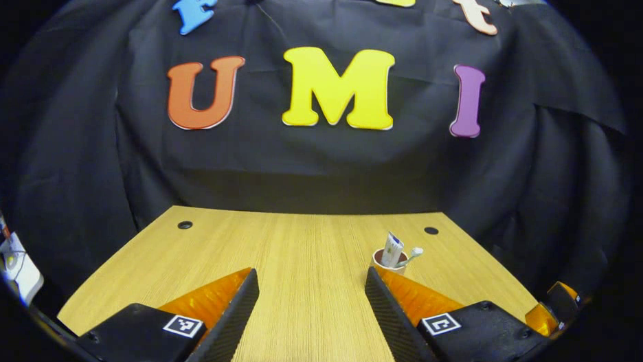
**Question:** How much is the distance from point (142, 175) to point (310, 84), in mm?
**Answer:** Around 473mm, point to point.

**Question:** Find the depth of point (335, 121). I need it in mm.
**Answer:** I'd estimate 406mm.

**Question:** In three-dimensional space, how far apart are point (251, 83) and point (325, 167), in mm?
**Answer:** It comes to 239mm.

**Question:** depth from camera for point (142, 175)
I need it in mm.
**Answer:** About 421mm from the camera.

**Question:** In this picture, how far from the camera is point (310, 84), in mm?
**Answer:** Approximately 377mm.

**Question:** Is point (251, 83) more distant from the camera than 200mm?
**Answer:** Yes

**Question:** How far off is point (319, 40) from whoever took this picture, in mm?
**Answer:** It's 341mm away.

